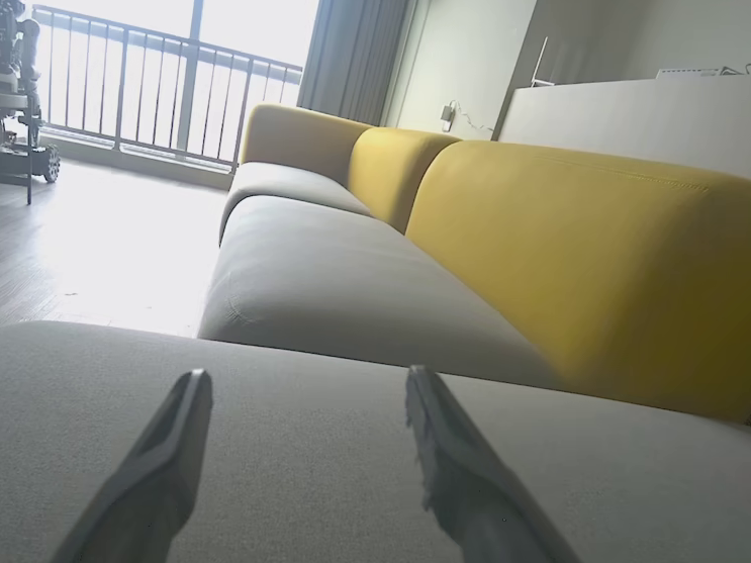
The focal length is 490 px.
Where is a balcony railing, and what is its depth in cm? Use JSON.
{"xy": [150, 90], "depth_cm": 336.0}
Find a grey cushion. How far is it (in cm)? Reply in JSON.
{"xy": [330, 287], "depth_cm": 82.0}
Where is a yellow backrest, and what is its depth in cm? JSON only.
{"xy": [649, 265], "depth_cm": 70.7}
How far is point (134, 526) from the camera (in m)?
0.07
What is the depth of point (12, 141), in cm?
249.8
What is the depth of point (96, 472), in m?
0.31
